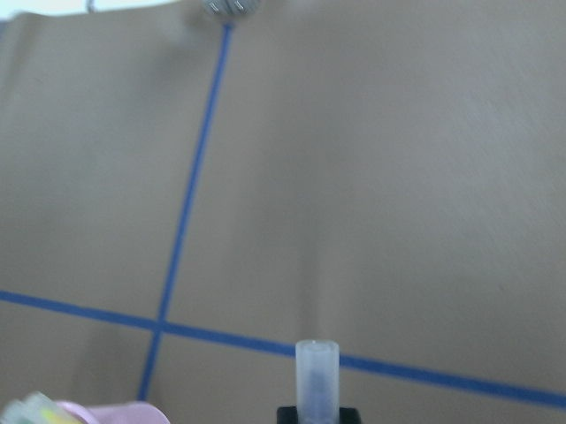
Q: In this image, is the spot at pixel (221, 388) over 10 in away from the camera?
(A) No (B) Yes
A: B
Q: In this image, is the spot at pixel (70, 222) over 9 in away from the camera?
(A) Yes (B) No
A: A
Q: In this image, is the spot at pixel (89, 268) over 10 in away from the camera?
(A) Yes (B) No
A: A
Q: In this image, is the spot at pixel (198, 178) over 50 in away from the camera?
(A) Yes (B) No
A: B
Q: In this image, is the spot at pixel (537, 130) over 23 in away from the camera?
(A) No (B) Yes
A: A
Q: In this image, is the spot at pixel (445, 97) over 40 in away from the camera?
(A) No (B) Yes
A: A
